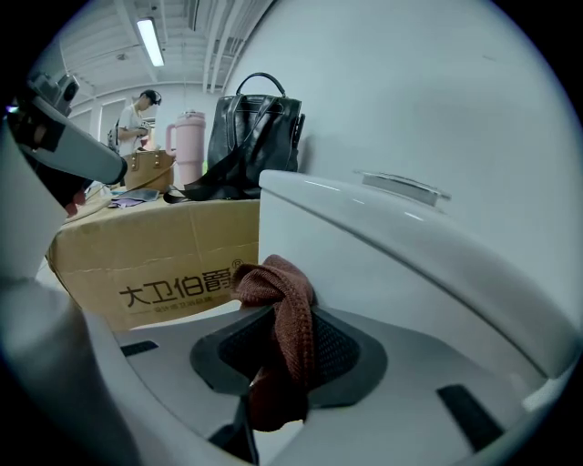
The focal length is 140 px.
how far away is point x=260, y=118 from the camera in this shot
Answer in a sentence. The estimated depth of point x=260, y=118 from the camera is 262 millimetres.
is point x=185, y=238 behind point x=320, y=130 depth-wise No.
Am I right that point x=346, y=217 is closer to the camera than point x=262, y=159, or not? Yes.
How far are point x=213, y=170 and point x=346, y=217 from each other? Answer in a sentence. Taking depth into account, point x=213, y=170 and point x=346, y=217 are 342 millimetres apart.
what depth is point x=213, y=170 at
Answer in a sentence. In camera coordinates, point x=213, y=170 has a depth of 291 millimetres.
